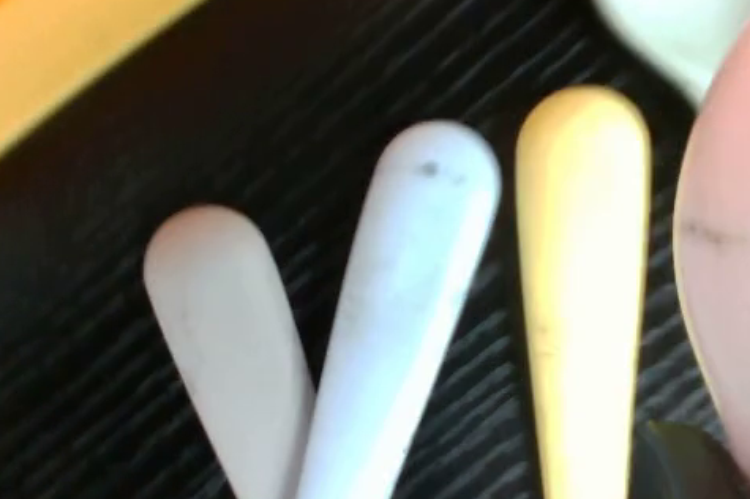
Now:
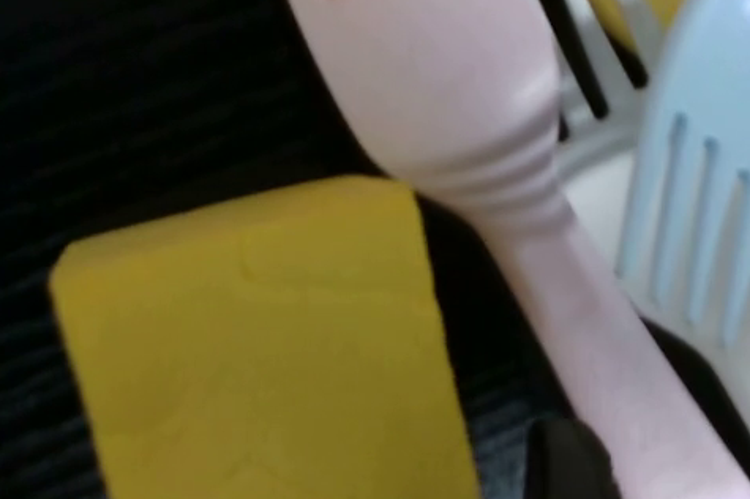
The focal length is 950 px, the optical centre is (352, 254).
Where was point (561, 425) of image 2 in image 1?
on the gripper
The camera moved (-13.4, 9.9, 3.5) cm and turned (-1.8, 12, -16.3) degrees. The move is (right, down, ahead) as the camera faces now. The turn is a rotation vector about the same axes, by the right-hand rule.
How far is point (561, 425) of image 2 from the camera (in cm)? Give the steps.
Match in image 1: it moves with the camera, so can't triangulate
Estimated depth ≈ 11.0 cm
